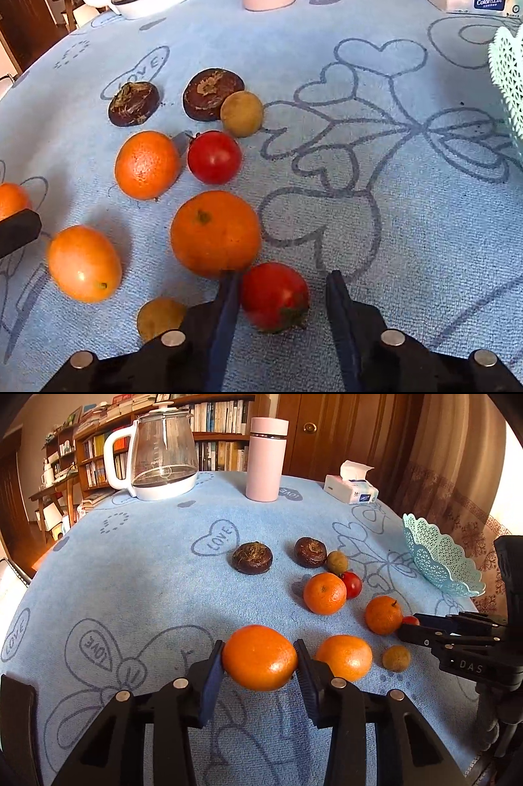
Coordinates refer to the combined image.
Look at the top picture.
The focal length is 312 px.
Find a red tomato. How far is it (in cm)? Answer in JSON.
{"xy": [275, 296], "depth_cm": 11.0}
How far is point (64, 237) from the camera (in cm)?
12.5
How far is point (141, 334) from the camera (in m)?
0.108
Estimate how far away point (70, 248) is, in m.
0.121
